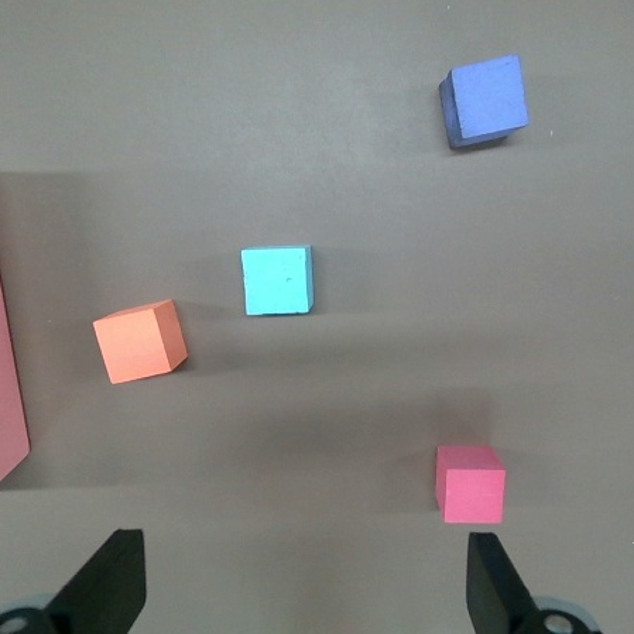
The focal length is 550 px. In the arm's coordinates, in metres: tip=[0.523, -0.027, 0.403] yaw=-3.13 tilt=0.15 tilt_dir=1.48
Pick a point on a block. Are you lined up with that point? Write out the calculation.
Block: at (143, 342)
Spot straight below the gripper: (339, 305)
Error right in the picture ≈ -0.181 m
Error up in the picture ≈ -0.020 m
Picture right, in the arm's axes = (cos(yaw), sin(yaw)) = (cos(-3.13), sin(-3.13)) = (-1.000, -0.012)
Picture up, in the arm's axes = (-sin(yaw), cos(yaw)) = (0.012, -1.000)
Move = error right × picture right + error up × picture up = -0.181 × (-1.000, -0.012) + (-0.020) × (0.012, -1.000) = (0.181, 0.022) m
Goal = tip + move = (0.523, -0.027) + (0.181, 0.022) = (0.704, -0.005) m
Length of the move = √(0.181² + 0.022²) = 0.182 m
Lined up (within 0.02 m)? 0.182 ≥ 0.02, so no
